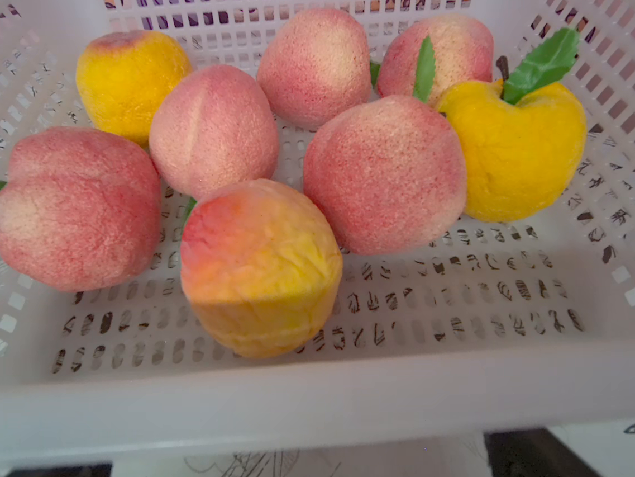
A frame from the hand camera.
Going 0.1 m along the direction the fingers point: short of the white basket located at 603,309 still? Return a boolean.

False

how far ahead of the gripper tips is the peach located at 383,162 along its axis
Use meters. Number only.

0.081

How much do the fingers need to go left or right to get in line with the peach located at 383,162? Use meters. Number only. Use signs: + is right.

+0.033

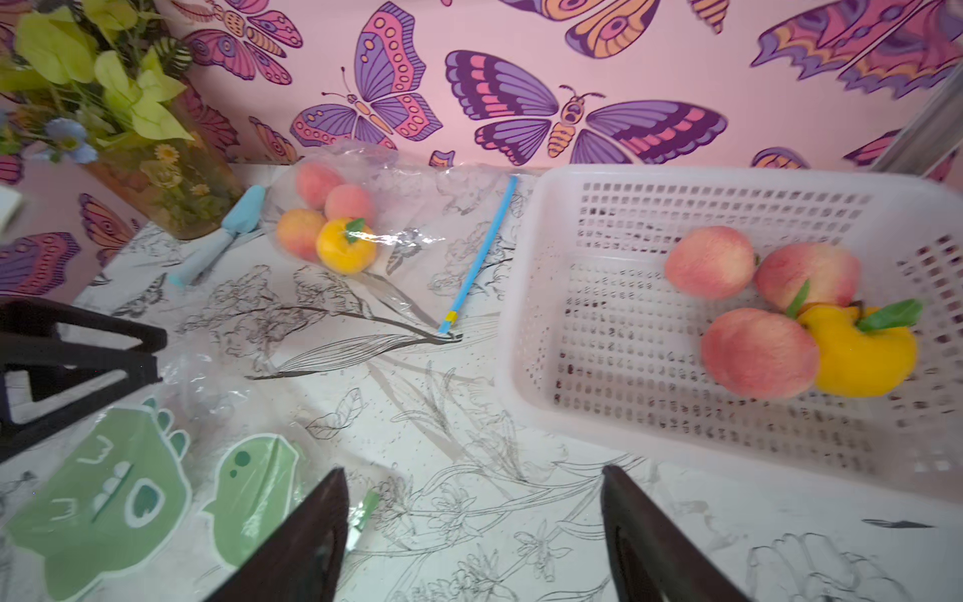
Going 0.1 m along the direction the fingers point: short of the peach located at 710,264 still? Return a boolean.

True

how far ahead of the gripper tips is the white basket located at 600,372 along its axis
Use meters. Number only.

0.216

How much do the fingers need to go left or right to get in line with the peach located at 710,264? Use meters. Number only. Positive means right.

+0.223

